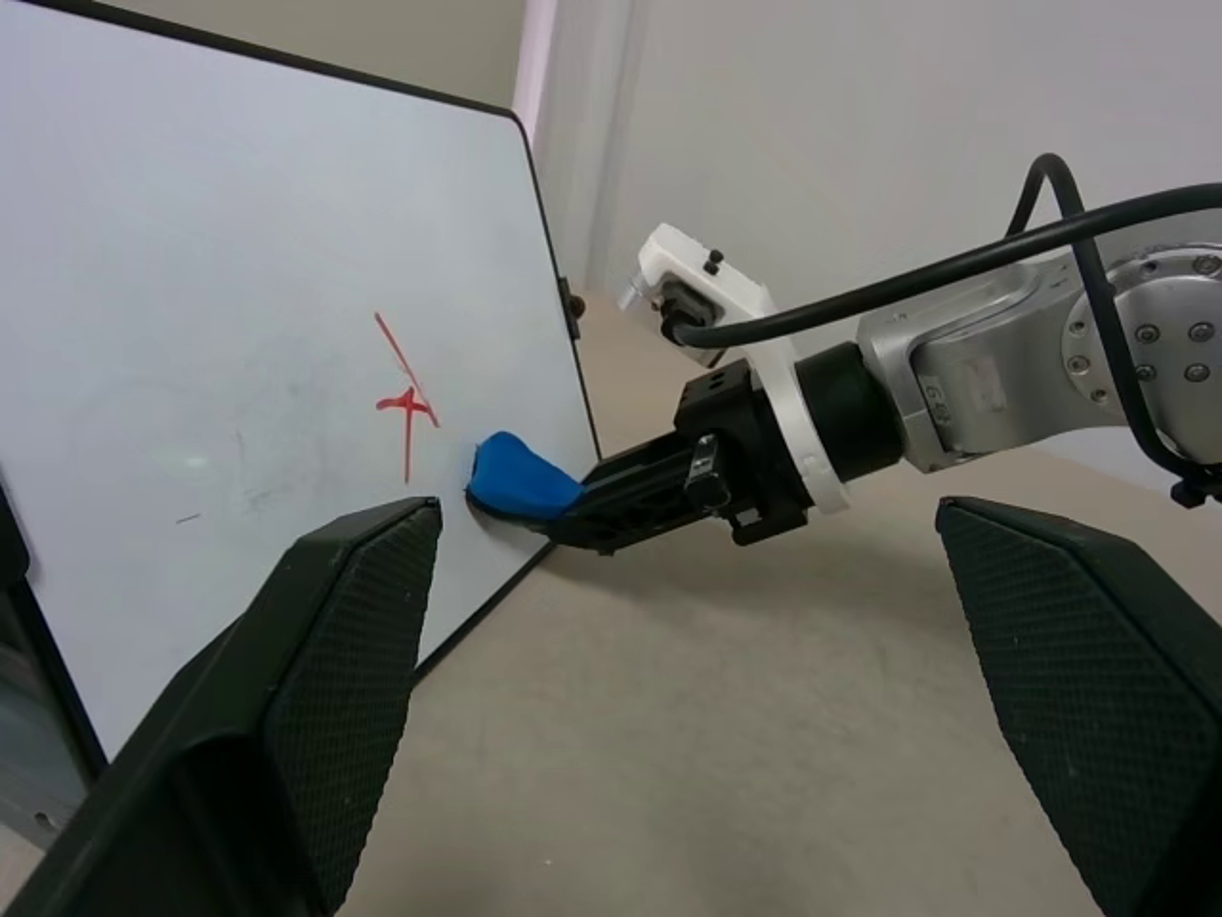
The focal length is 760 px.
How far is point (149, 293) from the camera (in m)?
0.175
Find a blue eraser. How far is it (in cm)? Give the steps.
Pixel: (516, 482)
Endpoints: (476, 456), (558, 516)
Size in the image = sqrt((558 - 476)^2 + (516 - 456)^2) = 102 px
True size: about 3.9 cm
Depth = focal length * true size / size in the image = 760 * 3.9 / 102 = 29.1 cm
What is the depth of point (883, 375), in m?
0.247
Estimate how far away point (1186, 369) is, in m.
0.206
